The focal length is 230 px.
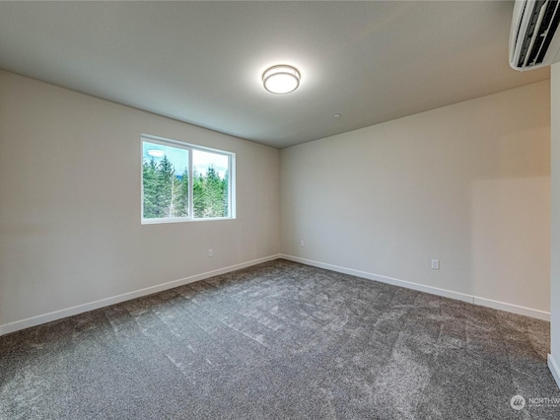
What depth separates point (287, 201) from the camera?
15.8 feet

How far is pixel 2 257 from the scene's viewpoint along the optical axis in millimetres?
1955

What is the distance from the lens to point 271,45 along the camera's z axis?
177 cm

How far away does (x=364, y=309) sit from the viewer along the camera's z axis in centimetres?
262

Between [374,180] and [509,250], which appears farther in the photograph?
[374,180]

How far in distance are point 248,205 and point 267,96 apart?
85.3 inches

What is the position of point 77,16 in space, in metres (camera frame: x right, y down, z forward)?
(-1.34, -1.27, 1.43)

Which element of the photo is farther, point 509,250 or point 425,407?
point 509,250

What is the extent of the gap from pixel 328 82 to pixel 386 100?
869 mm

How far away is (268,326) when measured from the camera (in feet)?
7.28

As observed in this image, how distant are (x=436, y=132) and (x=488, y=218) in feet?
3.92

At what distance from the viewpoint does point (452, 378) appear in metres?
1.61

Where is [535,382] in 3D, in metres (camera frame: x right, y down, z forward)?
(1.66, 1.12, 1.59)

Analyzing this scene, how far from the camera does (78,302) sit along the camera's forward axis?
92.8 inches

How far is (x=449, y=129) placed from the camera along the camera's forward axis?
2.97 metres

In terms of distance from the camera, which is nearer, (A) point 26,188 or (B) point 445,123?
(A) point 26,188

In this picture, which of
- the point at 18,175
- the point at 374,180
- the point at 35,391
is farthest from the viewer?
the point at 374,180

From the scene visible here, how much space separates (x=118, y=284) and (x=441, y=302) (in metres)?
3.87

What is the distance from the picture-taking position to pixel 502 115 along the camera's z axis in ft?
8.70

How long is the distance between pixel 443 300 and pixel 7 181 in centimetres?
478

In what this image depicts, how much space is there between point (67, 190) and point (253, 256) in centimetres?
296

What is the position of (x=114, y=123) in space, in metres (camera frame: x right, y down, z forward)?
(-1.99, -1.04, 2.64)

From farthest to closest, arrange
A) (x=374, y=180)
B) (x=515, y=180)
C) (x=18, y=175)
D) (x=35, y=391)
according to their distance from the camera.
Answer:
(x=374, y=180) → (x=515, y=180) → (x=18, y=175) → (x=35, y=391)
